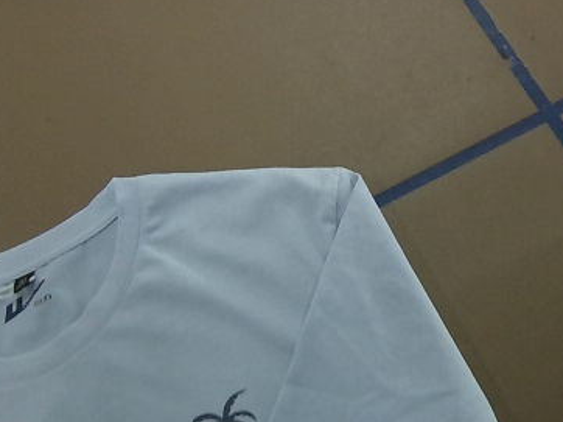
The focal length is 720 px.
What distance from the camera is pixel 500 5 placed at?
518 millimetres

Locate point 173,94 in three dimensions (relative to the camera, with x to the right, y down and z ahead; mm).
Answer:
(-80, -88, 559)

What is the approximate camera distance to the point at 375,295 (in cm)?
45.4

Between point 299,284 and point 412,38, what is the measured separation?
0.202m

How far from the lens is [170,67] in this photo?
1.867 ft

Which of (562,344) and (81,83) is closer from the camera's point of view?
(562,344)

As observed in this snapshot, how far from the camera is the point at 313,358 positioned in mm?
451

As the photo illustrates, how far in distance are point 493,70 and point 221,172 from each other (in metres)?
0.206

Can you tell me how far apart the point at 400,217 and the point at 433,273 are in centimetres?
4.5

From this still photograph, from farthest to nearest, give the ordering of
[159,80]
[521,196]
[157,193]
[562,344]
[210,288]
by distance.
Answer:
[159,80] → [157,193] → [210,288] → [521,196] → [562,344]

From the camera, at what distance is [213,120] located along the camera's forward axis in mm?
541

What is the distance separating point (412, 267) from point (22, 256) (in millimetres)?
278

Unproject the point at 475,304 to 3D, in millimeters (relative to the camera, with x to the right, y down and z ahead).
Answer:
(121, 59, 440)

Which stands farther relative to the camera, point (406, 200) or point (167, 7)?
point (167, 7)

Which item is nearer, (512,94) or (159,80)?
(512,94)

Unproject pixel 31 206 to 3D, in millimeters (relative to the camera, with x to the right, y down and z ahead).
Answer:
(-181, -3, 550)

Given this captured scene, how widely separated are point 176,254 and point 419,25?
242mm

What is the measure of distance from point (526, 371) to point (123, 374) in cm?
25.7

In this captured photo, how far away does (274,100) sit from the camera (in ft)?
1.755

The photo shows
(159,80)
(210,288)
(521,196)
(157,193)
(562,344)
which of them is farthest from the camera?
(159,80)

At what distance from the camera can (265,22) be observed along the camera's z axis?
0.565 m

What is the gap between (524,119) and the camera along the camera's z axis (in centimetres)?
47.9

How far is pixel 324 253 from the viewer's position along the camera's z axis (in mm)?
475
